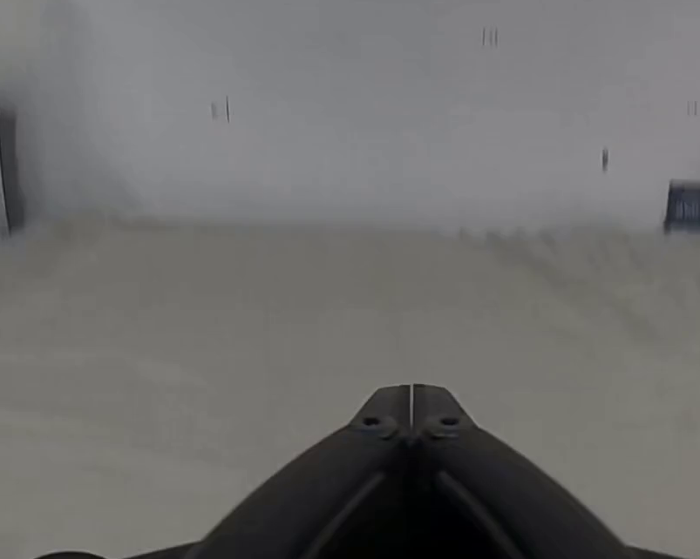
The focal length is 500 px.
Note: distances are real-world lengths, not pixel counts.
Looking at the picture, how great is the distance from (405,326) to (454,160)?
0.592m

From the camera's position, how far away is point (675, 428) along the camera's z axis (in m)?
0.462

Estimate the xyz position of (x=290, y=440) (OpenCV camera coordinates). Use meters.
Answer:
(-0.061, 0.163, 0.489)

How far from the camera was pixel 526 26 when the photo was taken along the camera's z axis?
101.5 cm

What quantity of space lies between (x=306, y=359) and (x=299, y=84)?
72.6 cm

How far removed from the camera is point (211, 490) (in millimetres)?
420

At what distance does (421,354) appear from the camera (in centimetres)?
63.9

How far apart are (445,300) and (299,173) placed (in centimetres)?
56.0

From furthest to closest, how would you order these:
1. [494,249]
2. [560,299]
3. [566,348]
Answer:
1. [494,249]
2. [560,299]
3. [566,348]

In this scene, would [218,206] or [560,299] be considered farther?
[218,206]

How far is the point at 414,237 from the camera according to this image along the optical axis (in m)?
1.070

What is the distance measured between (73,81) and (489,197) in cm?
111.8

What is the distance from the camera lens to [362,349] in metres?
0.652

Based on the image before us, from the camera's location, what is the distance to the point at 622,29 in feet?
3.283

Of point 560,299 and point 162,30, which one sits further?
point 162,30

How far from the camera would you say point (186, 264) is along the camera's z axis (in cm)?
88.9

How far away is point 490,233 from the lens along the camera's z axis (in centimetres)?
109.4

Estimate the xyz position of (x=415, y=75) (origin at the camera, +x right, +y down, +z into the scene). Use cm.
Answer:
(14.9, -47.2, 107.6)

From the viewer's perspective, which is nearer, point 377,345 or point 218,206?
point 377,345

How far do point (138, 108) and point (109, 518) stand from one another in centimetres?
103.0

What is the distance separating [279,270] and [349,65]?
0.525 metres

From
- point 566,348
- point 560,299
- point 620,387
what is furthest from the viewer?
point 560,299

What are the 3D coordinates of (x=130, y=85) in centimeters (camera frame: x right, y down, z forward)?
(-56.2, -45.6, 110.6)
